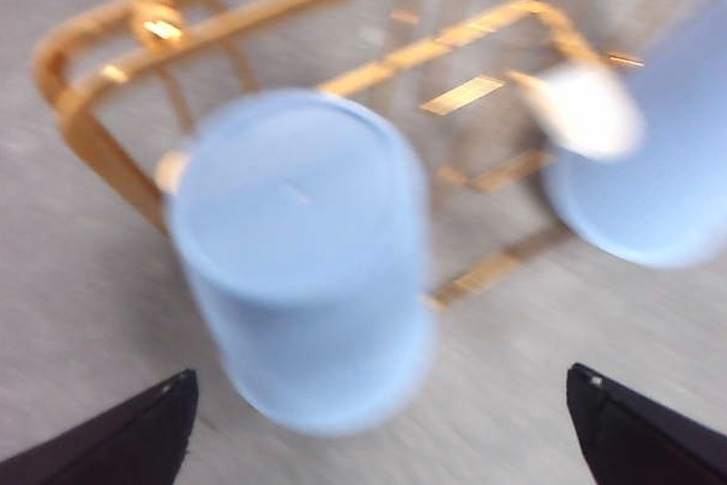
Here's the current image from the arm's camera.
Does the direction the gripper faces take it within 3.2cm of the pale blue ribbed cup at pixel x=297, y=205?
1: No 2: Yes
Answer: 1: No
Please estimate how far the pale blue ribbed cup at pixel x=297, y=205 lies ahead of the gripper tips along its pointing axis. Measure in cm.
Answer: 1.2cm
